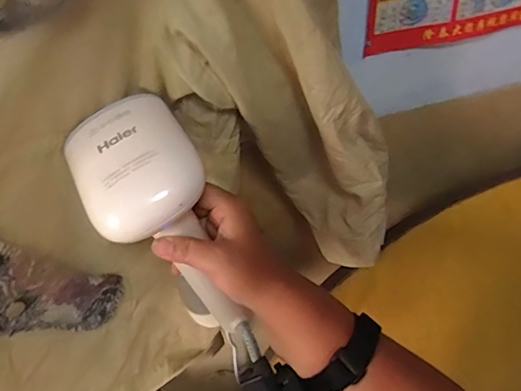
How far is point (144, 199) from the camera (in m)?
0.355
